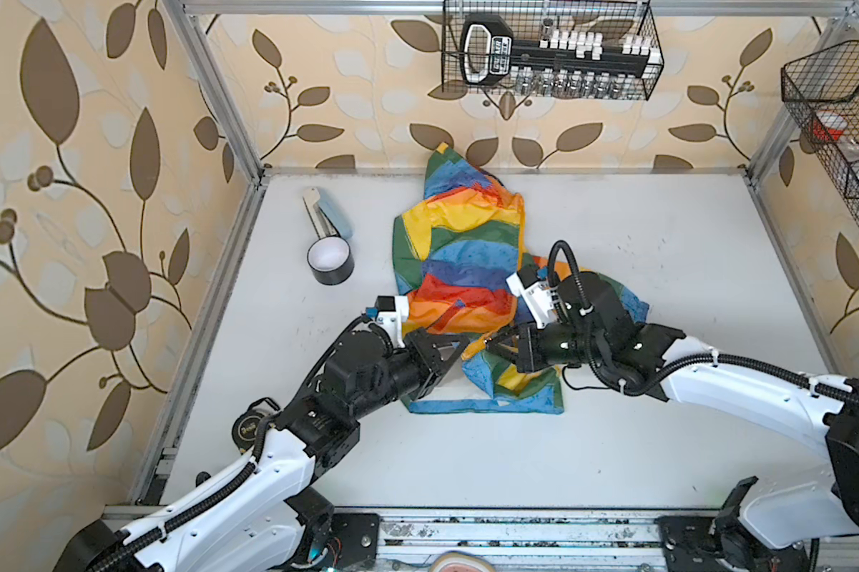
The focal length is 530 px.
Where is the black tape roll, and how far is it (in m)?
(330, 259), 1.077 m
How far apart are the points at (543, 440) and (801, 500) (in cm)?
39.8
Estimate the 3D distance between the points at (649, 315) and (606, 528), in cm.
38.0
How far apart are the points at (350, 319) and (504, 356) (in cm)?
23.9
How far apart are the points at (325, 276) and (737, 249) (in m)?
0.842
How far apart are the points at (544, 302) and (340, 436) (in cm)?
32.3
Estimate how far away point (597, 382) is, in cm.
64.8
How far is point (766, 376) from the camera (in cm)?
51.5
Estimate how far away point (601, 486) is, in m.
0.816
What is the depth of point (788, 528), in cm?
58.7
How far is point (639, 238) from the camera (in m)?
1.109
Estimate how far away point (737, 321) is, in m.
0.994
